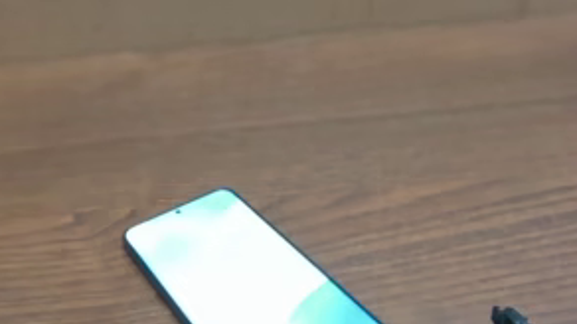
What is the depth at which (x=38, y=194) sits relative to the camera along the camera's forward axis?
41.4 centimetres

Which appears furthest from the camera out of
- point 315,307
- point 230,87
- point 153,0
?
point 153,0

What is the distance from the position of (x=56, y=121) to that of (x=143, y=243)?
18.6 centimetres

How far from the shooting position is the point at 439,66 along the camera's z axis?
558 mm

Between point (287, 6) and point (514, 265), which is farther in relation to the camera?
point (287, 6)

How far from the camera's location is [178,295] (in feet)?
1.078

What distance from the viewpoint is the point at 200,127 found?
48.3cm

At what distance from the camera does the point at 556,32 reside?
60.3cm

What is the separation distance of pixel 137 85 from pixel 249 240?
23.9 cm

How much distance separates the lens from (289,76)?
0.549 metres

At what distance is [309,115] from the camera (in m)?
0.493

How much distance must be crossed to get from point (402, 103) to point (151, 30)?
25.0cm

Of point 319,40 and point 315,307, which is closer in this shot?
point 315,307

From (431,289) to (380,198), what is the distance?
0.257 ft

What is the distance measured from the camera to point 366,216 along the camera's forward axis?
15.44 inches

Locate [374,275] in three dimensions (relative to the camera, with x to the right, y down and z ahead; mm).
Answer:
(43, 59, 351)

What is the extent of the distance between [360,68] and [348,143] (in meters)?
0.122

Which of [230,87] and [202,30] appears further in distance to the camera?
[202,30]

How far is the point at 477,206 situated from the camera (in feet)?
1.308

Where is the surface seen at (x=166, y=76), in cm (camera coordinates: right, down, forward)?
(-10.8, -7.6, 55.7)

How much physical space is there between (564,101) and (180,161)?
283mm

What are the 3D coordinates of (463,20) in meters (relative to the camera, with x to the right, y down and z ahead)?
(0.164, -0.136, 0.639)

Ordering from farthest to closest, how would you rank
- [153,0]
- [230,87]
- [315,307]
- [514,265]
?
[153,0], [230,87], [514,265], [315,307]
